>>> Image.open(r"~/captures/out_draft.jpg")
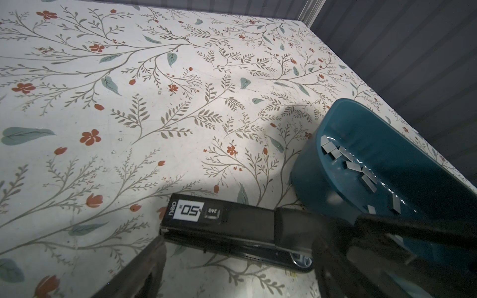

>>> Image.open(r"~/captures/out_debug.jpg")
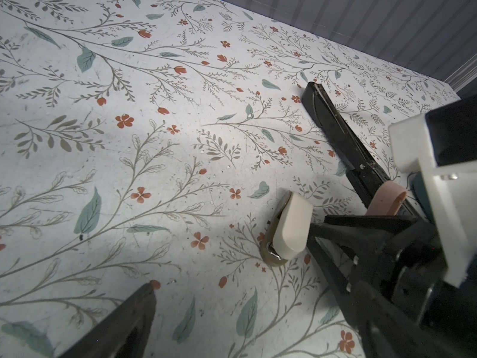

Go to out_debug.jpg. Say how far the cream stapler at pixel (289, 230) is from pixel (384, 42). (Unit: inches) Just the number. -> 25.2
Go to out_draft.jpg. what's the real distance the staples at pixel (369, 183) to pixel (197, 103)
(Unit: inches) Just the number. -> 10.7
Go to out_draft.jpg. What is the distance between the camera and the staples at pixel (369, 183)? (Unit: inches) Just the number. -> 9.7
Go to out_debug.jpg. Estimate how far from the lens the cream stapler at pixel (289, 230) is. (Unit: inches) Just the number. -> 6.1
